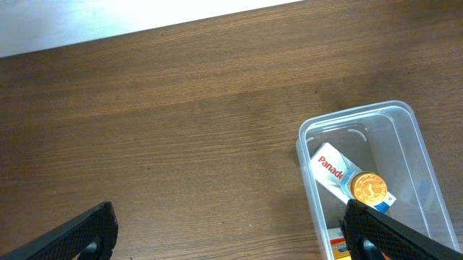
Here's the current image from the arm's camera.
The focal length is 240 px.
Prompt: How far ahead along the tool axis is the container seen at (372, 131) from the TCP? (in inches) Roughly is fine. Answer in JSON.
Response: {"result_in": 10}

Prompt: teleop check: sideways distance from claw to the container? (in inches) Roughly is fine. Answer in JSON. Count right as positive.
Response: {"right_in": 9}

